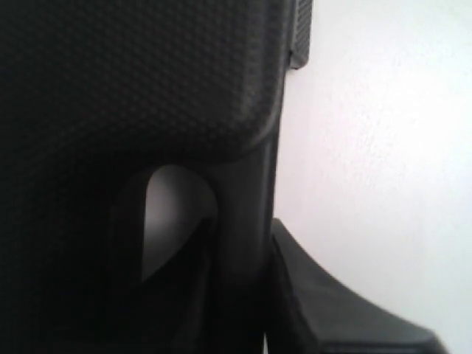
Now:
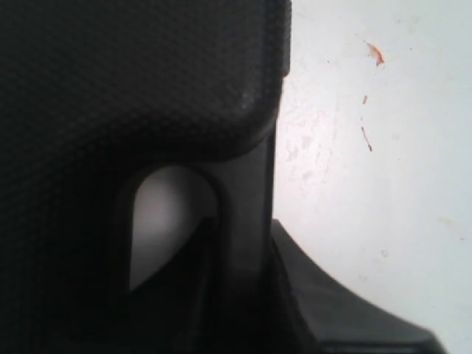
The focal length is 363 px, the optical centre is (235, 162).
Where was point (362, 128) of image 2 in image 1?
out of view
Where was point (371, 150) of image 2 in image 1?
out of view
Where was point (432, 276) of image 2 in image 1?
out of view
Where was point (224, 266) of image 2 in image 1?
moved
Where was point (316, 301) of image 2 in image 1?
on the gripper
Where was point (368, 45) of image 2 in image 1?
out of view
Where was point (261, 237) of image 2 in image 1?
on the gripper
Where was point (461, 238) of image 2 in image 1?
out of view
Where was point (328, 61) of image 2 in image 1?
out of view
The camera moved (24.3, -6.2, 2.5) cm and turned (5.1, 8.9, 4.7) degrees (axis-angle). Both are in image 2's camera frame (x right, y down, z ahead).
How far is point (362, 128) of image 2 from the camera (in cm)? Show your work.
In image 1: out of view, so can't triangulate
Estimated depth ≈ 13.2 cm
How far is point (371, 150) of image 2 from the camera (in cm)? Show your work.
In image 1: out of view, so can't triangulate
Estimated depth ≈ 13.2 cm
